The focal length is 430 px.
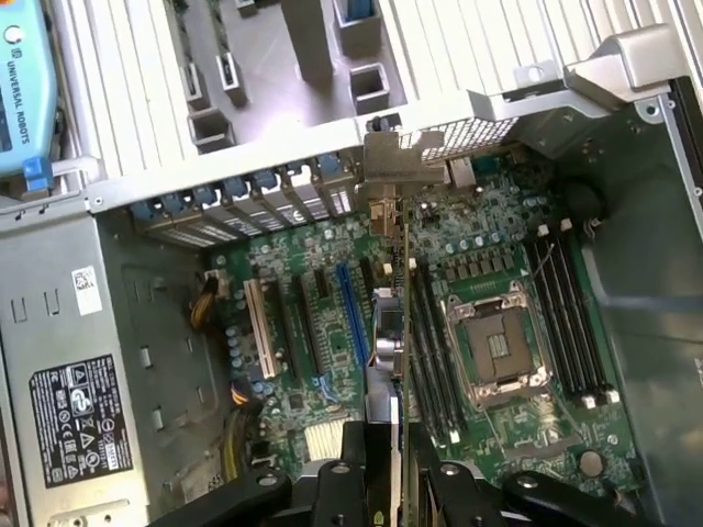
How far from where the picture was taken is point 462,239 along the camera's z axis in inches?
14.98

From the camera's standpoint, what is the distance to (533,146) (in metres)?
0.33

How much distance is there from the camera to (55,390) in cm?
23.8

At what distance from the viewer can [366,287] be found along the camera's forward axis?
0.38 metres

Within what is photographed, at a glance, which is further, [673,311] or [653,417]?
[653,417]

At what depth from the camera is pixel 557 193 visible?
0.38 m

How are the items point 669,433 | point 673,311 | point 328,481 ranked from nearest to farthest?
point 328,481, point 673,311, point 669,433

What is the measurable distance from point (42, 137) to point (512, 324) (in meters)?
0.46

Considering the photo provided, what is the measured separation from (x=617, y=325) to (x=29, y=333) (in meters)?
0.42

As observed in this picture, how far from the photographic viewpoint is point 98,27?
439 mm

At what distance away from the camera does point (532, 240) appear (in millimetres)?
376

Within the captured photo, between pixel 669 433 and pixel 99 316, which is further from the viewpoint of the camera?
pixel 669 433

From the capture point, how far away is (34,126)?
15.44 inches

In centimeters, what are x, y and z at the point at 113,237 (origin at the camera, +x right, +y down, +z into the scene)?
(-14.3, -1.9, 25.9)

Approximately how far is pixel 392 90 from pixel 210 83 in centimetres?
17.7

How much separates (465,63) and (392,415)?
15.57 inches

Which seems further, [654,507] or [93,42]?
[93,42]

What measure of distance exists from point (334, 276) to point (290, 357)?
0.08 metres

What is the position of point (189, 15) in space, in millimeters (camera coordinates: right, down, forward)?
(-159, -250, 422)

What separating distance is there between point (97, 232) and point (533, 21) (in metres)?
0.43

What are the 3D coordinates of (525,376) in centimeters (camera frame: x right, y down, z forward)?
(14.9, 9.2, 36.8)

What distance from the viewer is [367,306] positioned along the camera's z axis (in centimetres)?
37.8

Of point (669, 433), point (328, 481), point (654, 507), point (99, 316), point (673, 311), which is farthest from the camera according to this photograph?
point (654, 507)
